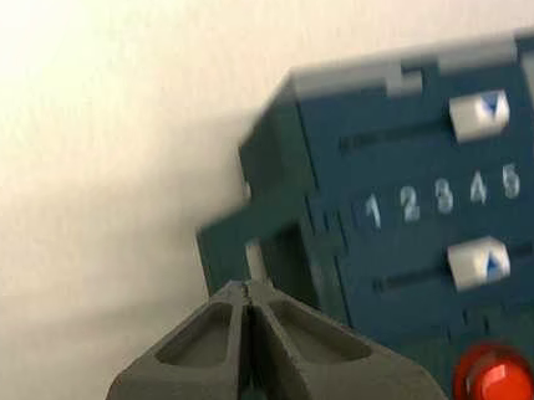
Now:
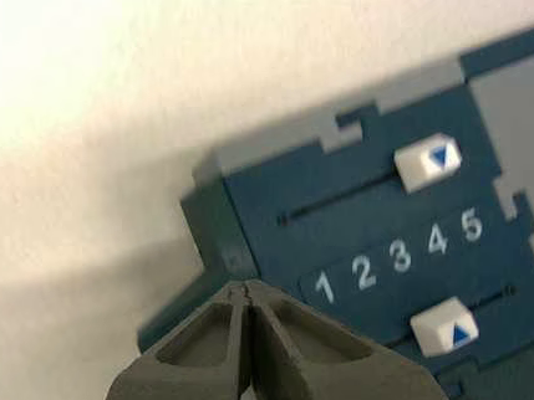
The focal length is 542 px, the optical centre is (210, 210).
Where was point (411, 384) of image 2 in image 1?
on the gripper
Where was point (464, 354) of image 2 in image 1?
[493, 296]
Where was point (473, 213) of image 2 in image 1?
[513, 167]
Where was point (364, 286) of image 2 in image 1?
[408, 217]
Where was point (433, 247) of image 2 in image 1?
[474, 193]
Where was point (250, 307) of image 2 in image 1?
on the gripper
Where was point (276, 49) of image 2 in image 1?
[343, 32]
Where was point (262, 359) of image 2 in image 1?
on the gripper
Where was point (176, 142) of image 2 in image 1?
[243, 97]
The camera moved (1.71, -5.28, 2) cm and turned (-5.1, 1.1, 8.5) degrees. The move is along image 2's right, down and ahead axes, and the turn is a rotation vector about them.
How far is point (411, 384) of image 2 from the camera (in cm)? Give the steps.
Same point in image 1: it moves with the camera, so can't triangulate
Depth by eye: about 8.1 cm
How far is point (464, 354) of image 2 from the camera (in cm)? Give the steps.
Same point in image 1: (493, 296)
Lens distortion: small
Without the rotation = (493, 296) rotated by (5.1, -1.1, -8.5) degrees = (484, 206)
Disparity in y = 206 - 354 = -148 px
Pixels from centre = 206 - 210 = -4 px
Depth = (focal length * move down - pixels from centre * move ahead) / disparity = (542 * (-5.28) - (-4) * 2) / (-148) = (-2861.76 - (-8)) / (-148) = -2853.76 / (-148) = 19.3 cm
